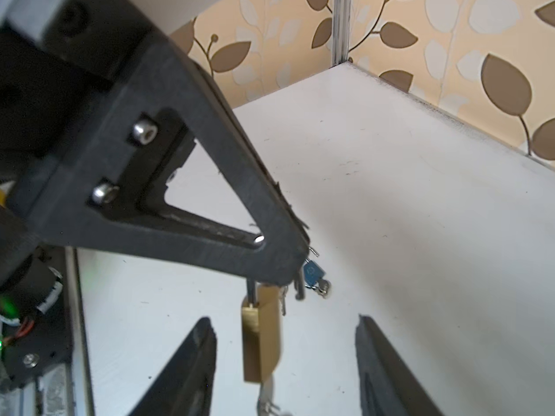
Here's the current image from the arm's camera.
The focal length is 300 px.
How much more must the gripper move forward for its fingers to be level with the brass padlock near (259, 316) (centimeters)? 0.7 centimeters
